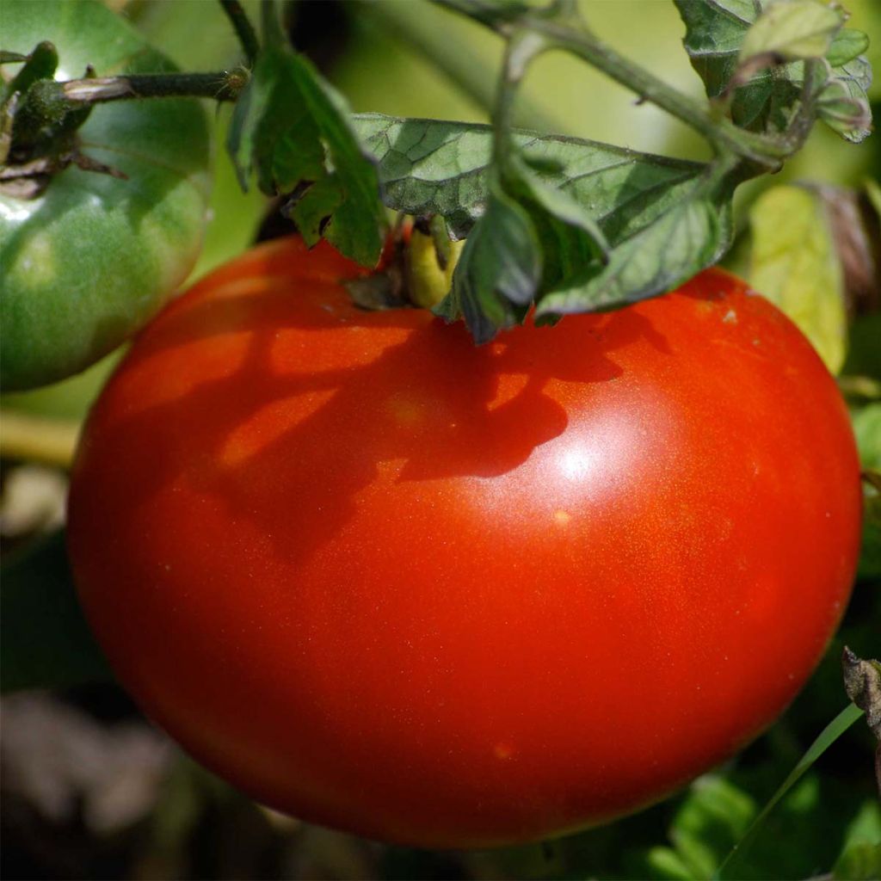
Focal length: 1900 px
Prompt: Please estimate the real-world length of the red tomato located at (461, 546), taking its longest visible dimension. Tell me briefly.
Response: Best guess, 8.1 centimetres.

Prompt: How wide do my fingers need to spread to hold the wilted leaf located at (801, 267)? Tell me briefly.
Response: 1.2 centimetres, roughly.

